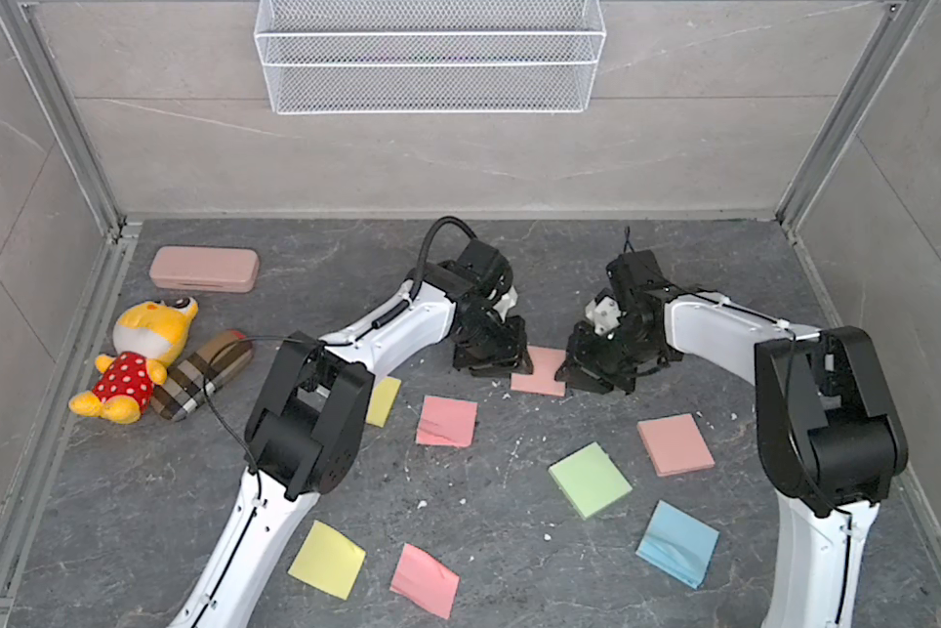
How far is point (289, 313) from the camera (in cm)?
110.9
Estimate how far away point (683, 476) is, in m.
0.94
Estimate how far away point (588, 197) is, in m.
1.26
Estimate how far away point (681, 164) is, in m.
1.19
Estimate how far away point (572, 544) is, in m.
0.88
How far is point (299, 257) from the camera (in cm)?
118.1
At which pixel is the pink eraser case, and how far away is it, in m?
(229, 270), 1.126 m
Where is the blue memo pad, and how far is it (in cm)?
(683, 546), 86.7 cm
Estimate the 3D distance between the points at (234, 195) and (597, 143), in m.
0.62
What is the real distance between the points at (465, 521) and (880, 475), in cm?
48.0
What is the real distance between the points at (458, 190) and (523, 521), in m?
0.56
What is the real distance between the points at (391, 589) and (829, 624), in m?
0.44
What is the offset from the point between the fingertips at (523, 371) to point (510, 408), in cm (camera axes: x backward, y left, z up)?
1.9, 2.2, -5.0
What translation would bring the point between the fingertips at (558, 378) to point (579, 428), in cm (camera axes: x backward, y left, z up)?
4.2, -2.0, -6.2
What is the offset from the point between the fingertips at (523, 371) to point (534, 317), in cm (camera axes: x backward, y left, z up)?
-7.2, -2.7, 7.3
